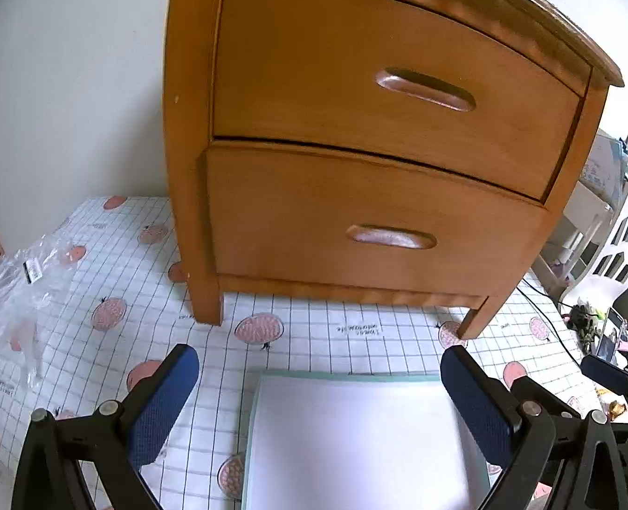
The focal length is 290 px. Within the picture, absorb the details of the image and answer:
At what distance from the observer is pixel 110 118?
1.746ft

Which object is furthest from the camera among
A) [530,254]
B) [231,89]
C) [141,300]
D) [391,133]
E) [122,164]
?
[122,164]

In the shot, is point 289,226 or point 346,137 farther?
point 289,226

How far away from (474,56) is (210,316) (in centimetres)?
46.1

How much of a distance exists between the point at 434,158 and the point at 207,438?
40.5 centimetres

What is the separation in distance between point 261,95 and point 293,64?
41mm

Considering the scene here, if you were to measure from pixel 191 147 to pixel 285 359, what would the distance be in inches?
11.51

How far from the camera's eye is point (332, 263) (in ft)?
1.11

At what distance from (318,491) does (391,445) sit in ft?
0.36

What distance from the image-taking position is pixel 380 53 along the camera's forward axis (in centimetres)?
20.1

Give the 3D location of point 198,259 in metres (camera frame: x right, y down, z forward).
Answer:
(-0.146, 0.005, 0.343)

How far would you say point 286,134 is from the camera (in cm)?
25.5

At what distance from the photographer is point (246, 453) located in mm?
246

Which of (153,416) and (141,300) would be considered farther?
(141,300)

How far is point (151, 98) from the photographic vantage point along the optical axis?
523 mm

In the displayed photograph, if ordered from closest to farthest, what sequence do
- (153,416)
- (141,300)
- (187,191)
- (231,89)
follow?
1. (153,416)
2. (231,89)
3. (187,191)
4. (141,300)

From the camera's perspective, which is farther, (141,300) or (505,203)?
(141,300)

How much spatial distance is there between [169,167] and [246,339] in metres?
0.26

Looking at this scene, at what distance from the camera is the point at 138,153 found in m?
0.61

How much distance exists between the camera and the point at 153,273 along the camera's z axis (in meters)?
0.46

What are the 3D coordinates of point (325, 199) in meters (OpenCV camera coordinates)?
(0.011, -0.055, 0.283)

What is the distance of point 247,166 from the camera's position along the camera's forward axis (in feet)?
0.86

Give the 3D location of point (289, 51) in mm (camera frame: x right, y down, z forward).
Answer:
(-22, -176, 203)
